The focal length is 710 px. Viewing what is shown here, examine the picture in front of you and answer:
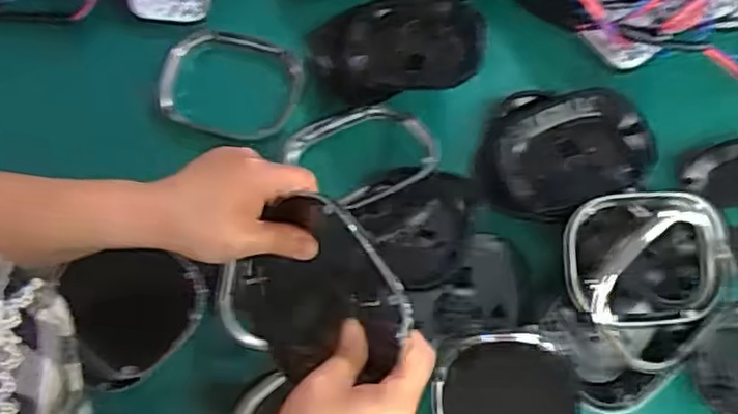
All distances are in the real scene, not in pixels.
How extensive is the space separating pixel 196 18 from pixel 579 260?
496mm

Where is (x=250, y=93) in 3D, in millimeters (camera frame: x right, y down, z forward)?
(-129, -123, 765)

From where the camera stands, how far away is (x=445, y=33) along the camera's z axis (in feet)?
2.460

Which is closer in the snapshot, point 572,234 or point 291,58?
point 572,234

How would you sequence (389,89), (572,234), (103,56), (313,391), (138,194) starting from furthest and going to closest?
1. (103,56)
2. (389,89)
3. (572,234)
4. (138,194)
5. (313,391)

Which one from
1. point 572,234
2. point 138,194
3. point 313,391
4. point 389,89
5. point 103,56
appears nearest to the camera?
point 313,391

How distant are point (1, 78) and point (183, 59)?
0.759ft

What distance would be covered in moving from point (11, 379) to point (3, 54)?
1.891 feet

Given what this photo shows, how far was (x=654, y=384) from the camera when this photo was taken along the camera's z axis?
62.8cm

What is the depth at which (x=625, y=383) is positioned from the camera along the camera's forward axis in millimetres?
635

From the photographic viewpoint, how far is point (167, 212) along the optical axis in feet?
1.518

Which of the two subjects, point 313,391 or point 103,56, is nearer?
point 313,391

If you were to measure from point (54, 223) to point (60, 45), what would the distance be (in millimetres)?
425

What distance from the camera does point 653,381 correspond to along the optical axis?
62.7 cm

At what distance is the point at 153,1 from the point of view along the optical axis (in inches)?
31.49

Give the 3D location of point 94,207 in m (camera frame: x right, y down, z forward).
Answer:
(-0.179, 0.000, 0.461)

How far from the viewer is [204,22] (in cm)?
80.3

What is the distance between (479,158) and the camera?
0.715m

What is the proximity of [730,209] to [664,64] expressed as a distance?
0.173m

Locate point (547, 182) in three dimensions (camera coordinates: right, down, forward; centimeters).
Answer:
(17.3, -2.4, 68.3)

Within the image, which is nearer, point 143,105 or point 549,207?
point 549,207

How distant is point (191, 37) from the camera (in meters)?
0.790

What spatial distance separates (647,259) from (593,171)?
101mm
